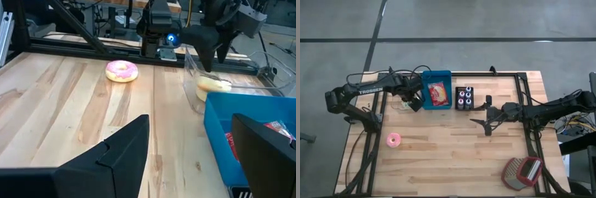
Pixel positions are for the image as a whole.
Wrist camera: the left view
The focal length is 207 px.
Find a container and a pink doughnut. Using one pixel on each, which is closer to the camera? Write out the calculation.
Container: at (252, 78), depth ≈ 67.7 cm
Pink doughnut: at (122, 71), depth ≈ 52.7 cm
Depths: 52.7 < 67.7
Closer: pink doughnut
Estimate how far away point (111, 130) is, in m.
0.38
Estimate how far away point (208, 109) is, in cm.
40.8
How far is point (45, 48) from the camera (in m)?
0.58
